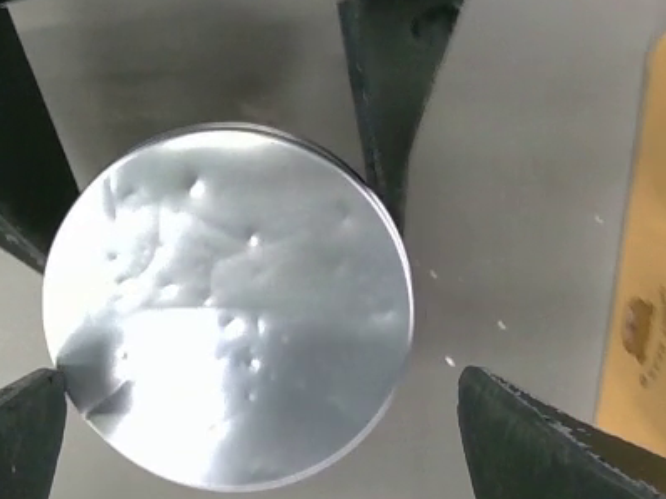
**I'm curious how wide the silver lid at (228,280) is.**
Roughly 8.1 cm

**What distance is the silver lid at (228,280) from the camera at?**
Roughly 14.0 cm

